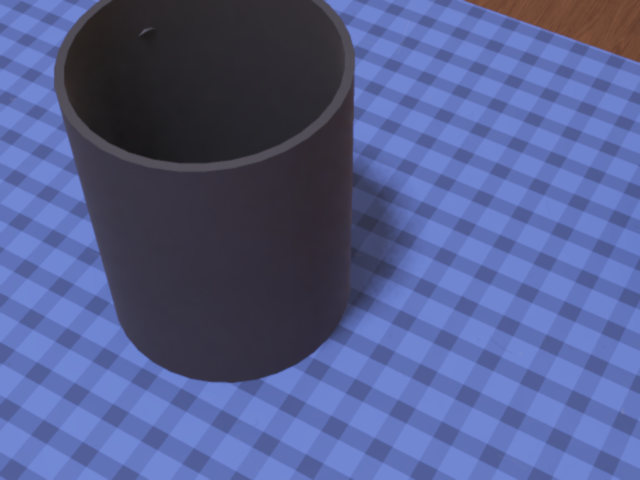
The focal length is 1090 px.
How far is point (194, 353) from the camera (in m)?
0.378
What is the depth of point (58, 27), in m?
0.513
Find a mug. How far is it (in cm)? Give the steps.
Pixel: (224, 228)
Edge pixels: (83, 191), (351, 191)
Apparent span = 351 − 83 = 268 px
Physical span ≈ 8.6 cm
Depth = focal length × physical span ÷ apparent span = 1090 × 8.6 ÷ 268 = 35.0 cm
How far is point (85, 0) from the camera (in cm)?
52.5
